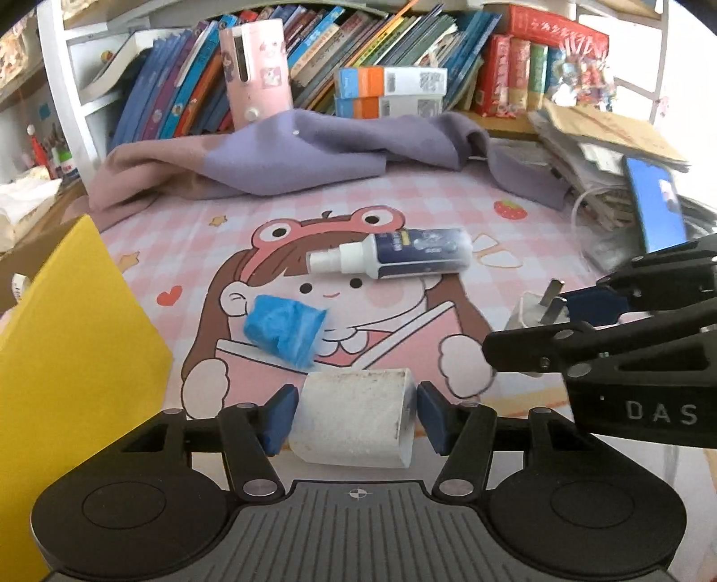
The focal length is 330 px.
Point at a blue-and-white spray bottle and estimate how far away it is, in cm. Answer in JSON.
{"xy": [403, 257], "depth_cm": 22.3}
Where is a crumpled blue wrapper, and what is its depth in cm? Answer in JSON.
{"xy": [285, 329], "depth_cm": 19.5}
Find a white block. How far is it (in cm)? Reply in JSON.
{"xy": [354, 417], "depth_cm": 12.9}
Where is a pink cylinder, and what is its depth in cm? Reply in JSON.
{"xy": [258, 72], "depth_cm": 31.3}
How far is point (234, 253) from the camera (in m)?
0.277
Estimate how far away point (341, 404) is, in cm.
13.5
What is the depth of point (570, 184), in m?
0.327
